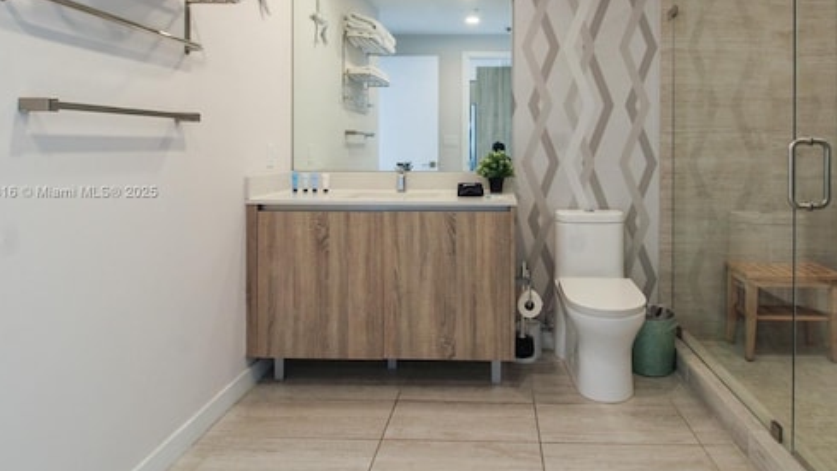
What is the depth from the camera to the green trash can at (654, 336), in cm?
262.7
